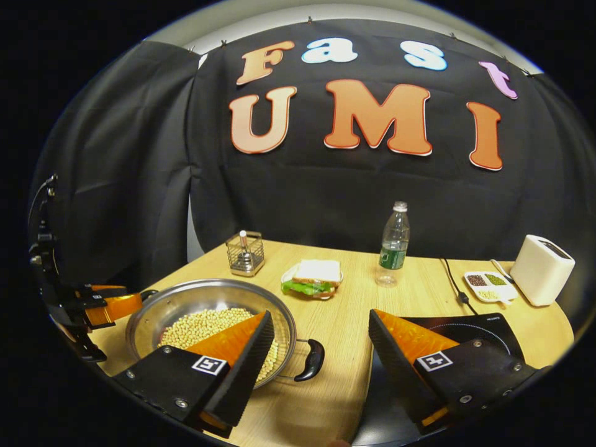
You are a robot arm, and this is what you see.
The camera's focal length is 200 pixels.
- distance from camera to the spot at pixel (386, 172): 23.2 inches
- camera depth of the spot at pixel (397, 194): 23.5 inches
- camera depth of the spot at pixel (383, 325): 4.3 inches
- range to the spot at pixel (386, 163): 22.9 inches
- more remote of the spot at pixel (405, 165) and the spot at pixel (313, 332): the spot at pixel (405, 165)
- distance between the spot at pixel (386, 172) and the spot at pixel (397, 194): 3.6 inches
